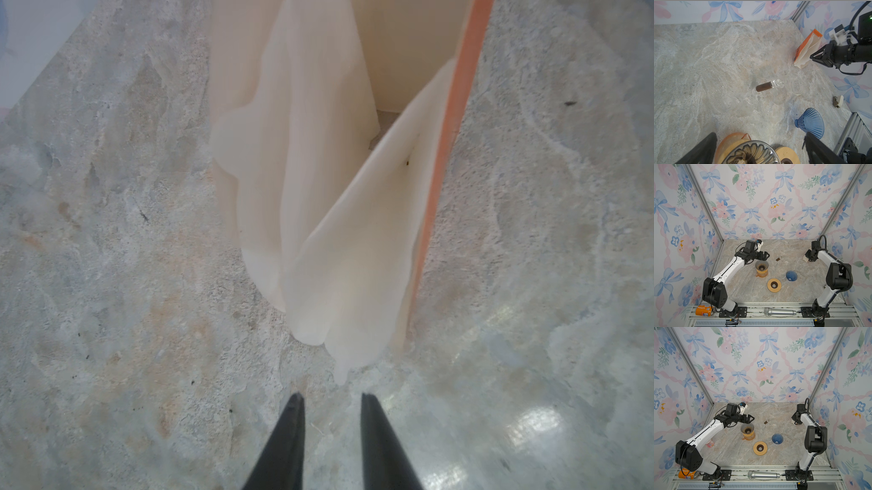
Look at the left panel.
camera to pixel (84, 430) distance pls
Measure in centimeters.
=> 23.2cm
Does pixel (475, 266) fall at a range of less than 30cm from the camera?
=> Yes
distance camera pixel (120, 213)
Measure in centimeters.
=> 22.6cm
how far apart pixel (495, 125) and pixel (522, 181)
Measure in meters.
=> 0.033m
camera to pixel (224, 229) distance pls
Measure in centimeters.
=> 20.3cm
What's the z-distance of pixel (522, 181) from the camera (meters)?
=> 0.157m
